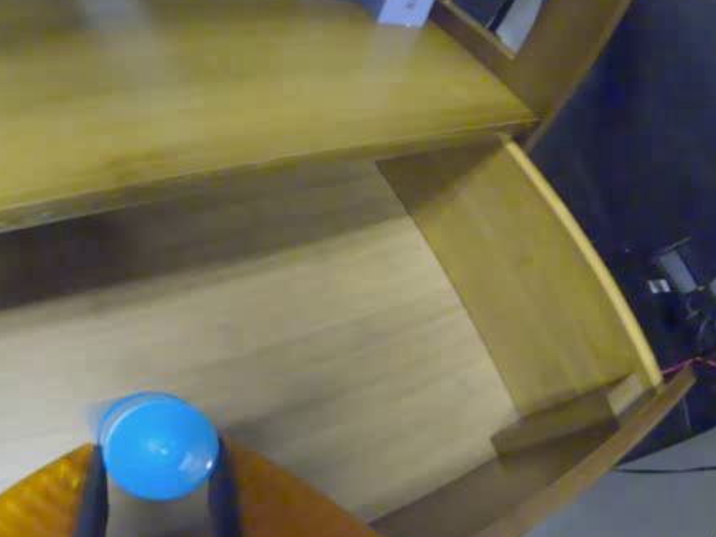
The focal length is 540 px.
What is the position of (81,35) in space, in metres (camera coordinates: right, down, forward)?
(-0.117, -0.124, 0.200)

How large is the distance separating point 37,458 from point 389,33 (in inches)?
12.18

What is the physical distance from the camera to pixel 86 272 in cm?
25.4

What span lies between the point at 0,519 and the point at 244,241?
233 mm

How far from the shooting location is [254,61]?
22.4 centimetres

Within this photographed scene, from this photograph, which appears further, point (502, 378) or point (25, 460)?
point (502, 378)

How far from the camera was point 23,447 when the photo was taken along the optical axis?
198mm

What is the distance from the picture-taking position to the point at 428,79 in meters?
0.26

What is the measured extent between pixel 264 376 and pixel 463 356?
0.12 metres

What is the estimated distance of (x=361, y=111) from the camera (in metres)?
0.23

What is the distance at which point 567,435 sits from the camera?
25.8 centimetres

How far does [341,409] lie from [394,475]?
0.169 feet

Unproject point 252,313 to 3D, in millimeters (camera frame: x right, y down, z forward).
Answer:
(-55, 28, 281)

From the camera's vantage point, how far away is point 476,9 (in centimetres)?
89.3

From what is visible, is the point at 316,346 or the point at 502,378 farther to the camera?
the point at 502,378

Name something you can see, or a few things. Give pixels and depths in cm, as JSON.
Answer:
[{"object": "countertop", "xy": [84, 112], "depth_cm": 17.4}, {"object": "drawer", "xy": [20, 391], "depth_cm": 21.0}]

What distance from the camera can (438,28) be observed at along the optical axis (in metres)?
0.30

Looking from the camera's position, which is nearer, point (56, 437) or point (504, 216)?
point (56, 437)
